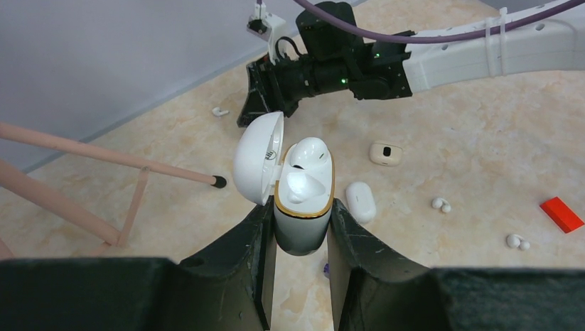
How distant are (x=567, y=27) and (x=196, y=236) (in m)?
0.51

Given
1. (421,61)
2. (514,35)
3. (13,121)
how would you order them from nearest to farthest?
1. (514,35)
2. (421,61)
3. (13,121)

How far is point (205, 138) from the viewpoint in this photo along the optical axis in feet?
1.88

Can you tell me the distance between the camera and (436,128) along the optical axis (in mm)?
551

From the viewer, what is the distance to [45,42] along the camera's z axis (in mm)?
475

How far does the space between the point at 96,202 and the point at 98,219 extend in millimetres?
142

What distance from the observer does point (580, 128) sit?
1.743ft

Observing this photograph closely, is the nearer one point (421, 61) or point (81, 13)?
point (421, 61)

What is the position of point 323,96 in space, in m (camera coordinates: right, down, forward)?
(0.061, -0.138, 0.611)

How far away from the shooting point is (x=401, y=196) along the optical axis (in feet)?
1.60

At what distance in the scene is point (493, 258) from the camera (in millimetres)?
427

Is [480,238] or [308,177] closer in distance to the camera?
[308,177]

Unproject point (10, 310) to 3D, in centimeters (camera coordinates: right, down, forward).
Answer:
(-2.9, 1.5, 3.2)

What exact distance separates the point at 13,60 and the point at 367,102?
22.73 inches

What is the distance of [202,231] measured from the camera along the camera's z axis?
478 mm

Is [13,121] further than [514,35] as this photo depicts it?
Yes

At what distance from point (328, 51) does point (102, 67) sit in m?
0.41

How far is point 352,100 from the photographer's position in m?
0.60

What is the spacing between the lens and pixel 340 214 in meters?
0.12

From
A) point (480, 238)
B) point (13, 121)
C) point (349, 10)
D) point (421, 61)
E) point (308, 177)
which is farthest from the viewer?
point (13, 121)

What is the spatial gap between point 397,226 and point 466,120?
25.8 cm

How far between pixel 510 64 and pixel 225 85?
498 mm

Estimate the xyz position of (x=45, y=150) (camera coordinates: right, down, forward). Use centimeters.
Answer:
(-46.2, -2.9, 58.2)
